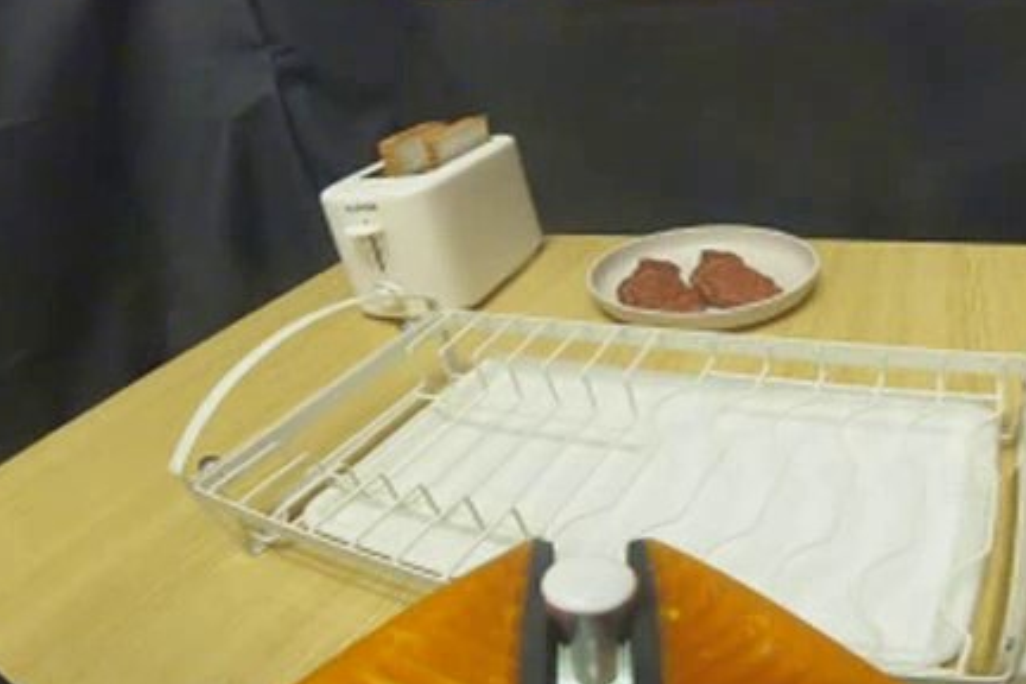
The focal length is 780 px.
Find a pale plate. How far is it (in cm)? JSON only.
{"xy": [773, 250], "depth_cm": 68.0}
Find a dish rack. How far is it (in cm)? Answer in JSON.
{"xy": [858, 471], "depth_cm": 39.6}
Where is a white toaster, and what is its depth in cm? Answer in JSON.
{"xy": [435, 233], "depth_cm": 64.0}
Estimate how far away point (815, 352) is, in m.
0.432
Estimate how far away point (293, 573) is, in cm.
39.6
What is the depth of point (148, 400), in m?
0.618
